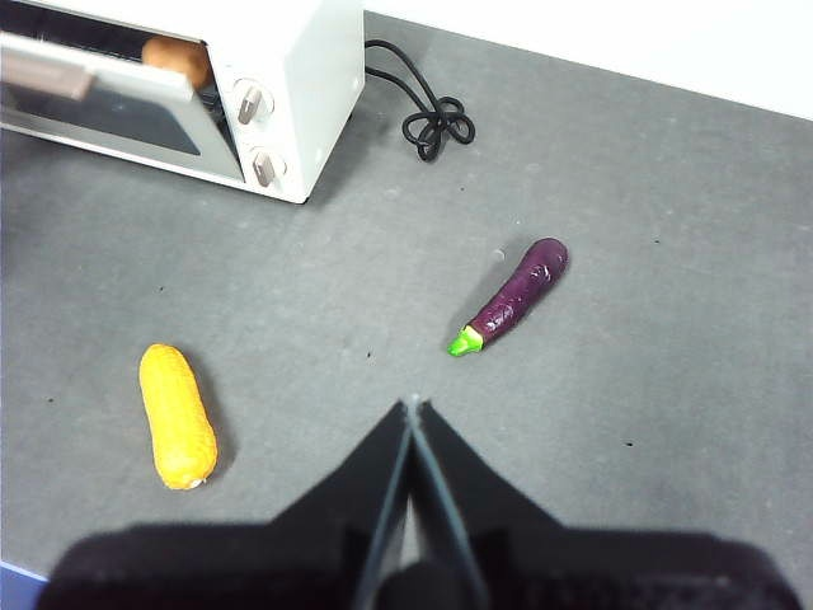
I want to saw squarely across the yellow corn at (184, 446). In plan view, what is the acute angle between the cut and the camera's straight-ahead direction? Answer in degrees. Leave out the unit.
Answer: 66
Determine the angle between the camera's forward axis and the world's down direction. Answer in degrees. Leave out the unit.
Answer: 32
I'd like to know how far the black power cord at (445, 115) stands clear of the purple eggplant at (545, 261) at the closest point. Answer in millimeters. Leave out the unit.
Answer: 180
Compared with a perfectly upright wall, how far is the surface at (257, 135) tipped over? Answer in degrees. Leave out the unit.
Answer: 1
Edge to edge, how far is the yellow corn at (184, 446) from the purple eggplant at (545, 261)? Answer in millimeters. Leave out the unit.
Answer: 213
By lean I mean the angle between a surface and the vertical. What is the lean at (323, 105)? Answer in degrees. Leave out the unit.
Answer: 1
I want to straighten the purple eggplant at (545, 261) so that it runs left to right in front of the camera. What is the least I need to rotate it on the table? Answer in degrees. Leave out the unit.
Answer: 50
